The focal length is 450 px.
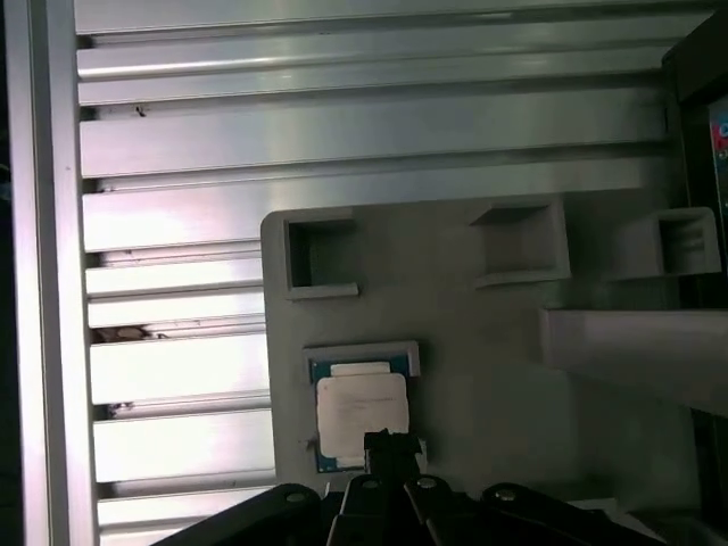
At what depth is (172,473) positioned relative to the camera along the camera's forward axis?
0.23 meters

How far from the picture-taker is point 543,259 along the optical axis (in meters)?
0.21

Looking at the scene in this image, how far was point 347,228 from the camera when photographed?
219mm

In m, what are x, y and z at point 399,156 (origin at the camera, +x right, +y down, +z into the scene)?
(0.019, -0.066, 0.243)

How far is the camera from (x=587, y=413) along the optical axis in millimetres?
232

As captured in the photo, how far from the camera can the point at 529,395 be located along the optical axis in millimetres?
232

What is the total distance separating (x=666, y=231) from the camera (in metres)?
0.21

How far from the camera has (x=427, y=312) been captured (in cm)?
23.2

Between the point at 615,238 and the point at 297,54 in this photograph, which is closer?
the point at 615,238

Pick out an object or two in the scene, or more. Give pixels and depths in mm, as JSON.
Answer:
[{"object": "cpu", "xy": [361, 413], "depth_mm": 214}]

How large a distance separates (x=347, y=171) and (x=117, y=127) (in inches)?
4.96

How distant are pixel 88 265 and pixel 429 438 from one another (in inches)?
7.93

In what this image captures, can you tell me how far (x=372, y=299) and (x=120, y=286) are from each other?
0.13 m

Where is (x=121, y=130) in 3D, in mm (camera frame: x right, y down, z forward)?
(-131, -80, 240)

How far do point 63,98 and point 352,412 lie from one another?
0.742ft

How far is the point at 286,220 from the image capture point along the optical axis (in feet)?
0.64

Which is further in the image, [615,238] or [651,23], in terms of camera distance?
[651,23]
